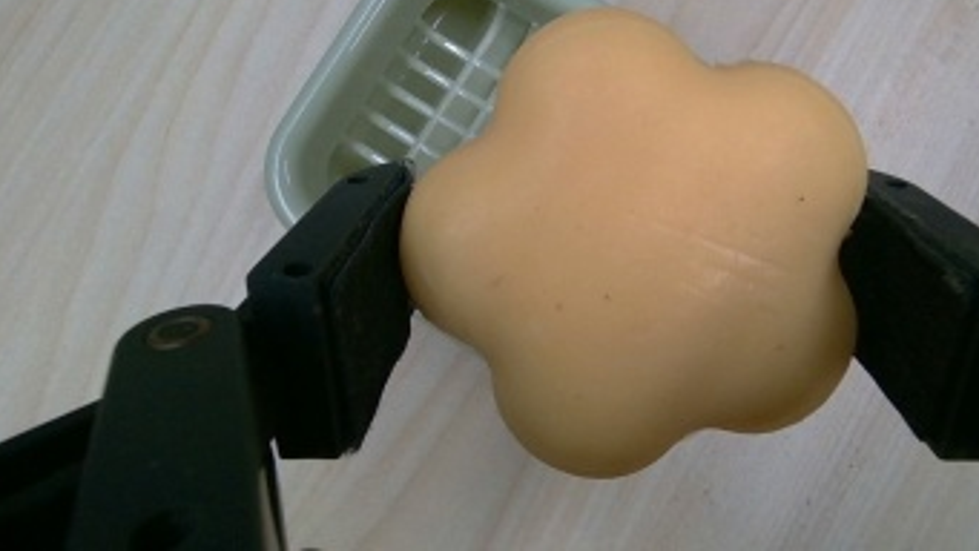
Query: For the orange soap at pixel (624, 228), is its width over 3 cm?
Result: Yes
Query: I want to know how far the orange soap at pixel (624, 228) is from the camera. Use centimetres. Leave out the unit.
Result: 7.9
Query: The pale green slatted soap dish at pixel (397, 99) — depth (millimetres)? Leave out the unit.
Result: 164
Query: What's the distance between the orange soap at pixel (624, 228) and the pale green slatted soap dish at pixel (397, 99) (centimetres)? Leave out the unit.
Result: 10.5
